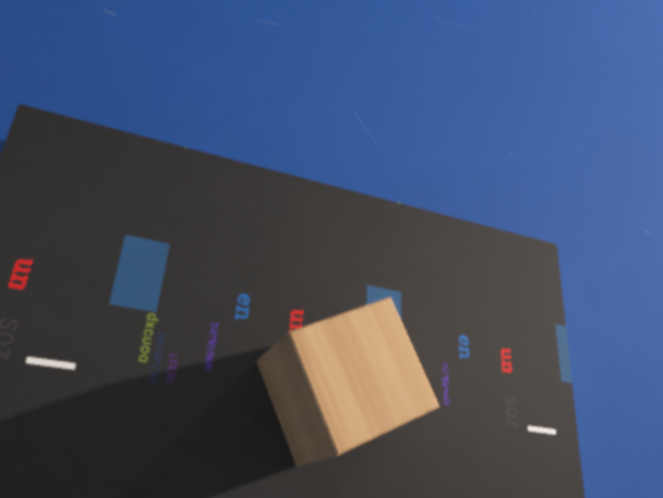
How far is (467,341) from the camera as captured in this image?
0.771ft

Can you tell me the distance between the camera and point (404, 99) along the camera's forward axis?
0.309m

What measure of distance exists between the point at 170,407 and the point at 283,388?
36 mm

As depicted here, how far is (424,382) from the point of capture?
0.589ft

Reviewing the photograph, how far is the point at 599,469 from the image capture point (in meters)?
0.262

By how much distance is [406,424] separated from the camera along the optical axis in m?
0.212

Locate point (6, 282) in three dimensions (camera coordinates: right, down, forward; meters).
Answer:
(-0.098, 0.010, 0.183)

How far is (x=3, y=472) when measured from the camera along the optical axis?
6.44 inches

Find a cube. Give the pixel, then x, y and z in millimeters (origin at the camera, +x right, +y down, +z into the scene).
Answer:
(344,381), at (4, 38, 170)

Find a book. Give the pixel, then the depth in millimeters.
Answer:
(169, 407), 186 millimeters

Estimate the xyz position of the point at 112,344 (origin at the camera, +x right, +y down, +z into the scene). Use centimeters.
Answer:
(-6.8, 3.0, 18.7)

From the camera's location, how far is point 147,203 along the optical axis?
210mm

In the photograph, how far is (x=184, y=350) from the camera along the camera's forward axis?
194 mm
